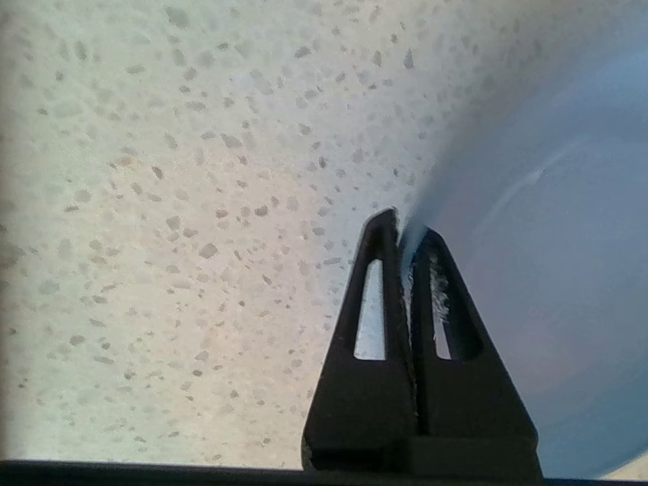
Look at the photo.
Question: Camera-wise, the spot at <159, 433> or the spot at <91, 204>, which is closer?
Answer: The spot at <91, 204>.

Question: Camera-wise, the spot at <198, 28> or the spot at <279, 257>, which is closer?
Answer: The spot at <198, 28>.

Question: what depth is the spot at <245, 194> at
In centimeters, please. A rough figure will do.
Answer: About 13 centimeters.

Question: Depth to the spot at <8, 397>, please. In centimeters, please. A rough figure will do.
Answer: About 13 centimeters.

